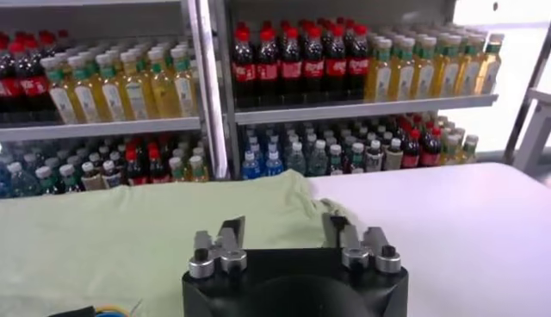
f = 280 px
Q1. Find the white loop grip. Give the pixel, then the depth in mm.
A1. white loop grip not found

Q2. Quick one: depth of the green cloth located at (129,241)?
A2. ~306 mm

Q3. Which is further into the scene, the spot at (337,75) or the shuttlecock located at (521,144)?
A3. shuttlecock not found

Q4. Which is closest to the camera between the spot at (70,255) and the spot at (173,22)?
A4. the spot at (70,255)

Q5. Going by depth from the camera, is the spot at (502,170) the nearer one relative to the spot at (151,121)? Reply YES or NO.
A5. YES

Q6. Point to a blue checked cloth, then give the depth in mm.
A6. not in the image

